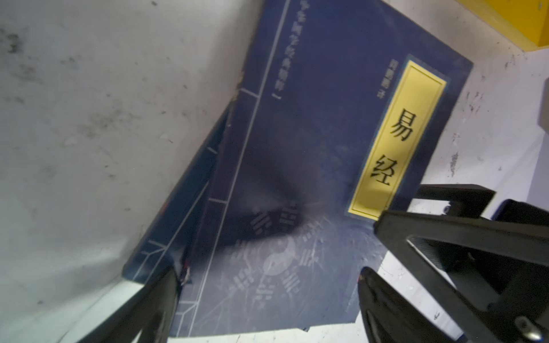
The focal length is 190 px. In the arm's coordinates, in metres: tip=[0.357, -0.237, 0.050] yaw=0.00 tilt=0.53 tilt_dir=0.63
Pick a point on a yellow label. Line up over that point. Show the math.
Yellow label: at (420, 88)
Going straight down, the gripper lands at: (255, 261)
Offset right in the image ≈ 0.099 m
Offset up in the image ≈ 0.091 m
Image right, in the arm's axes = (cos(yaw), sin(yaw)) = (cos(0.00), sin(0.00)) = (1.000, 0.000)
Image up, in the arm's axes = (-sin(yaw), cos(yaw)) = (0.000, 1.000)
Move = offset right * image right + offset up * image up = 0.099 * (1.000, 0.000) + 0.091 * (0.000, 1.000) = (0.099, 0.091) m
Goal = tip + move = (0.357, -0.237) + (0.099, 0.091) = (0.456, -0.146) m
Length of the move = sqrt(0.099^2 + 0.091^2) = 0.134 m
Lined up before the move (within 0.02 m)? 0.134 >= 0.02, so no
